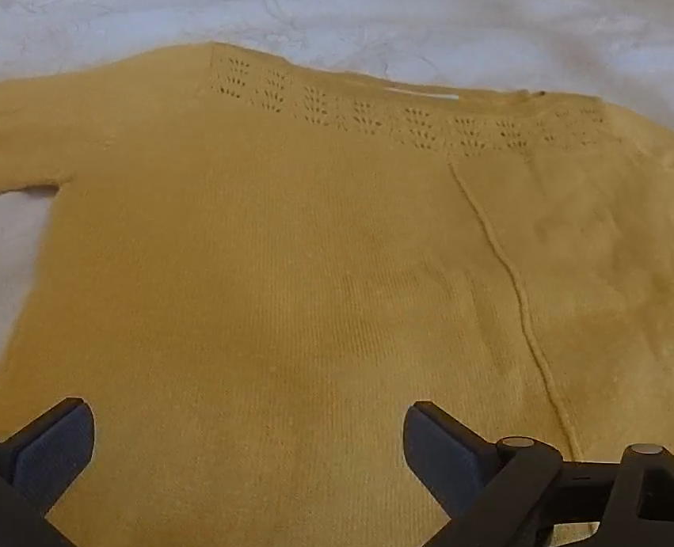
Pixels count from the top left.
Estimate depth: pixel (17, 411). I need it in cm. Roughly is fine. About 16 cm.
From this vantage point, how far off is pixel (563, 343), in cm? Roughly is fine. About 22 cm.
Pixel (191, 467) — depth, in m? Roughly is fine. About 0.16 m.
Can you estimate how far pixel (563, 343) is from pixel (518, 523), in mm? About 159 mm.
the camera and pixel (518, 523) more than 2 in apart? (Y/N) Y.
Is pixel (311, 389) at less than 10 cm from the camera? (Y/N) N.
